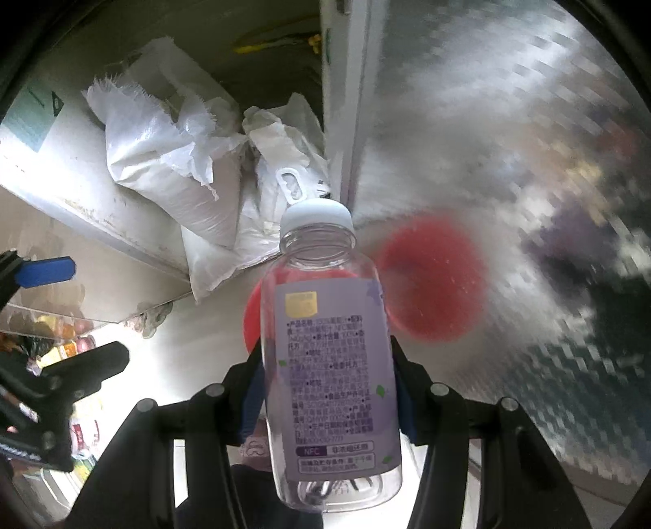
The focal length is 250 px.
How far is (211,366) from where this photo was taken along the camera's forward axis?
56.1 cm

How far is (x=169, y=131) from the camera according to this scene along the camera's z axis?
198 millimetres

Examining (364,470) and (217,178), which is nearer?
(364,470)

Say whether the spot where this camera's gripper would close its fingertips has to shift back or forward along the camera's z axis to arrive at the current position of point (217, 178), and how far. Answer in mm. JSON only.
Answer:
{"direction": "forward", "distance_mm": 181}

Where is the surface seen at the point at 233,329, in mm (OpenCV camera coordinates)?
(-250, 132, 584)

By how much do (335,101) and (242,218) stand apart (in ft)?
1.134

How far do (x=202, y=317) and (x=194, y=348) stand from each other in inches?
3.53

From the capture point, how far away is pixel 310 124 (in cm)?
28.6

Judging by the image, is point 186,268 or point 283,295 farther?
point 186,268

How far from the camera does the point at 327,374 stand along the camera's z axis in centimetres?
8.0

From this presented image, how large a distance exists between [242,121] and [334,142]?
0.182 m

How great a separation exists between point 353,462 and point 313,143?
348 mm

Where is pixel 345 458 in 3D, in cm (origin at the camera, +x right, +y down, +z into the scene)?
(0.5, 6.3, 6.8)

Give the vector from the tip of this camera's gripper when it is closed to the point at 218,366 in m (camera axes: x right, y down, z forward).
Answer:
(-0.294, 0.196, 0.432)

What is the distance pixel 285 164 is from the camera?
350 millimetres

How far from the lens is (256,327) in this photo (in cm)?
36.3

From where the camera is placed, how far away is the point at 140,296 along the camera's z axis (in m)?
0.438

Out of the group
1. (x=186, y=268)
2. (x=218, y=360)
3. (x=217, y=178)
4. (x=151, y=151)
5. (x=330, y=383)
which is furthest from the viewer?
(x=218, y=360)

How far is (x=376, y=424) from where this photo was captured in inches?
2.90

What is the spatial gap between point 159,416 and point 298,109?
358 millimetres

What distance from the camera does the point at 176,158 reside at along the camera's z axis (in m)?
0.229

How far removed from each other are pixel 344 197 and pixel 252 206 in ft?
0.786

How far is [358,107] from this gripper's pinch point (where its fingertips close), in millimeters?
181

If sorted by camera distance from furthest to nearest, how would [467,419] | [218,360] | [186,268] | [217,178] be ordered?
[218,360] > [186,268] > [217,178] > [467,419]

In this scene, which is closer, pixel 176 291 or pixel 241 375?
pixel 241 375

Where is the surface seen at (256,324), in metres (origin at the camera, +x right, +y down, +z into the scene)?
(-0.115, 0.072, 0.363)

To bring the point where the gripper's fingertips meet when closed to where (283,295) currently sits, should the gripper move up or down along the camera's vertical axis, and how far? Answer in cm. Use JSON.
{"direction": "up", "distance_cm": 3.0}
